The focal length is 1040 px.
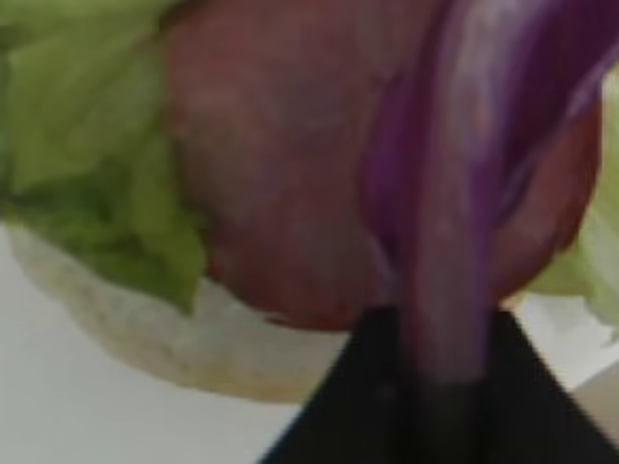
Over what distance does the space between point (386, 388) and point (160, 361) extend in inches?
3.16

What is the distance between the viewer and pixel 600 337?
19.3 centimetres

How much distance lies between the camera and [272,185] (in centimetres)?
14.6

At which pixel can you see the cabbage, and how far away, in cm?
(516, 45), 9.4 cm

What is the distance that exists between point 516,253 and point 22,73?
66mm

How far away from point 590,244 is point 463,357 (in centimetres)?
5.4

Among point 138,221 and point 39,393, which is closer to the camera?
point 138,221

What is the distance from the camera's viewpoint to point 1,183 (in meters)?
0.116

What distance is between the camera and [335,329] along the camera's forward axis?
0.509 feet

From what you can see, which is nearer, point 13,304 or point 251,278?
point 251,278

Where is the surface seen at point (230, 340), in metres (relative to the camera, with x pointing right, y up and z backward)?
(-0.012, -0.017, -0.171)

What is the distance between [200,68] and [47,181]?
3.0 centimetres

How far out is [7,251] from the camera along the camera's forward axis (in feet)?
0.568

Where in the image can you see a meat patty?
[280, 151]

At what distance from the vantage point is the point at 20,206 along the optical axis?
117mm

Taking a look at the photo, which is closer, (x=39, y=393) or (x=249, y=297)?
(x=249, y=297)

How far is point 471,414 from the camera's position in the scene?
0.099 metres

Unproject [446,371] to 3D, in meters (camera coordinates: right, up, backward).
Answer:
(0.013, -0.014, -0.103)

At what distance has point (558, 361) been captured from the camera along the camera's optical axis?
196mm
